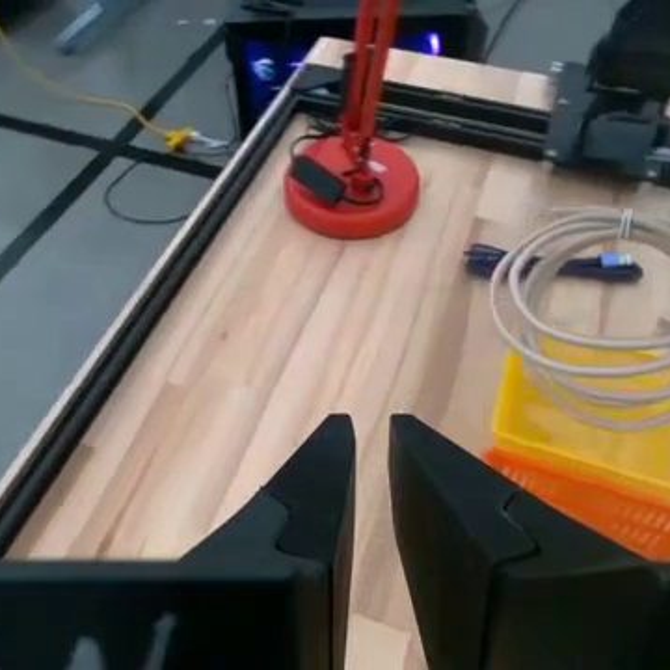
<question>Robot self-check: advance 560 millimeters in gripper direction; still short of the orange basket near column 663, row 531? Write 1 for yes and 0 for no.</question>
<answer>0</answer>
<question>On which side, left or right, of the fingers is the orange basket near column 663, row 531? Tell me briefly.</question>
<answer>The orange basket near column 663, row 531? right.</answer>
